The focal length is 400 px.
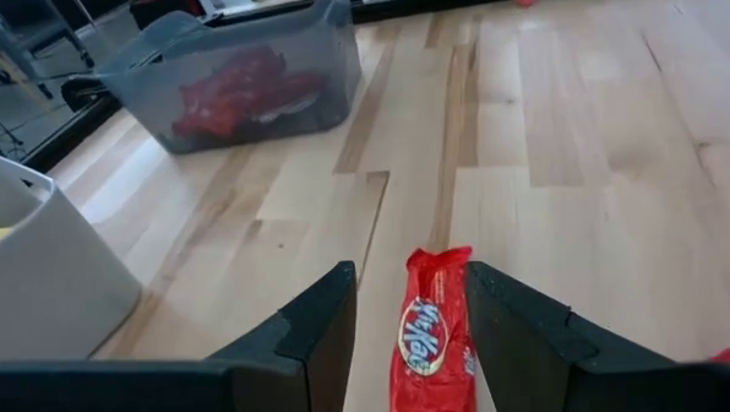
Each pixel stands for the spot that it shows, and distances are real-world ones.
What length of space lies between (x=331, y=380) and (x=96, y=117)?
497 mm

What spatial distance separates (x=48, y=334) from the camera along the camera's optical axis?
19.6 cm

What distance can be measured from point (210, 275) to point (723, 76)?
353 mm

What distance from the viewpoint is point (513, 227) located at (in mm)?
209

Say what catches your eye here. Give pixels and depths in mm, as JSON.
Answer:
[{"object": "mid-table candy", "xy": [430, 334], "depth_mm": 163}]

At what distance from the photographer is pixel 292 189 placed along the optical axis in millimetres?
281

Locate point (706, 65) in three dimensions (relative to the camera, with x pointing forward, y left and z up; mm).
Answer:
(266, -236, 97)

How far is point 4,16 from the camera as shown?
3.222 m

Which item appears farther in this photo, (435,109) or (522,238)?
(435,109)

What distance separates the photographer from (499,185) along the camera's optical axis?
0.234 meters

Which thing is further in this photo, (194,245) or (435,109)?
(435,109)

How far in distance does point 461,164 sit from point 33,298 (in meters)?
0.237

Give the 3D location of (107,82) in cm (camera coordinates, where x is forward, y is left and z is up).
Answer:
(30.9, 19.9, 9.5)

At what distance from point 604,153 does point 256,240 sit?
218mm

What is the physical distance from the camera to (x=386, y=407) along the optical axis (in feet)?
0.525

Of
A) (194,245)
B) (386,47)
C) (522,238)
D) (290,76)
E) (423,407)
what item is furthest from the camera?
(386,47)

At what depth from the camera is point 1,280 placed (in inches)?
6.83

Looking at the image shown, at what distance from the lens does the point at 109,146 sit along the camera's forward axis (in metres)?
0.406
